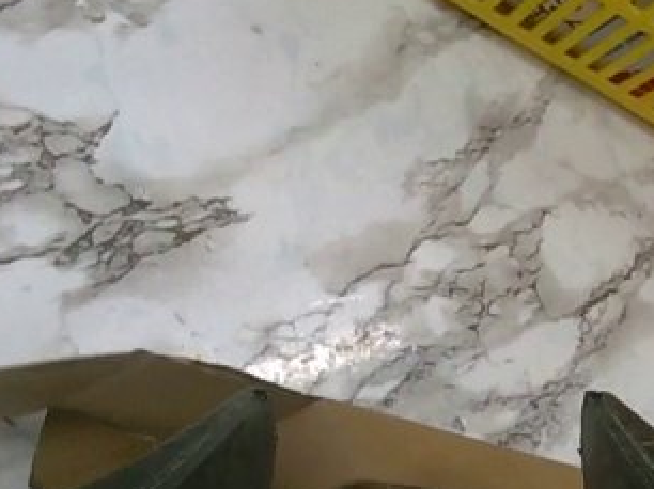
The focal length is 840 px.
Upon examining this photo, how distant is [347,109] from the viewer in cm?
36.0

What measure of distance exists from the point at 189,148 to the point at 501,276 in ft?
0.470

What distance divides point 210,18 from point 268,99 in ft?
0.124

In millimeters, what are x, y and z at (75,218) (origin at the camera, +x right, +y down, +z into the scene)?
(-83, -8, 298)

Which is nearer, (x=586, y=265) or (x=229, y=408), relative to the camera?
(x=229, y=408)

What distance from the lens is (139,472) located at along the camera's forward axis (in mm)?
107

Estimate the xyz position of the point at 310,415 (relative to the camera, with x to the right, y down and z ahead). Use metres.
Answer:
(-0.003, 0.037, 0.182)

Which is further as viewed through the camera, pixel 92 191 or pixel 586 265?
pixel 586 265

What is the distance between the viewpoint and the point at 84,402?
252 mm

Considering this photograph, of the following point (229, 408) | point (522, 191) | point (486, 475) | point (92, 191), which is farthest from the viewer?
point (522, 191)

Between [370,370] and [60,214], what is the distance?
0.123 m

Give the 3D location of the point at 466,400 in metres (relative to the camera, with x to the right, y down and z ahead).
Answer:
(0.058, 0.064, 0.339)

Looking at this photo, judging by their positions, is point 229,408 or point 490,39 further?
point 490,39

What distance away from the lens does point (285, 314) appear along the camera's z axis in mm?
318

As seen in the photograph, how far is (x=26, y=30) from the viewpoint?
0.312 metres

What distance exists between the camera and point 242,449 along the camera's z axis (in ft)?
0.424

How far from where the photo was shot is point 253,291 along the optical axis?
0.316 meters

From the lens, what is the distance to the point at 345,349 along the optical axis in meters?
0.324

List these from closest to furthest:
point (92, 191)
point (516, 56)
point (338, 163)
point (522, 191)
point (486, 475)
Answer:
point (486, 475) → point (92, 191) → point (338, 163) → point (522, 191) → point (516, 56)

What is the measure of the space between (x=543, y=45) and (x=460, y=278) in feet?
0.418

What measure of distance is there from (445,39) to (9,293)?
0.224m

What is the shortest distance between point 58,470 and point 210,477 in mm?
169

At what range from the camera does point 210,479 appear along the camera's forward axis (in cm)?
11.3
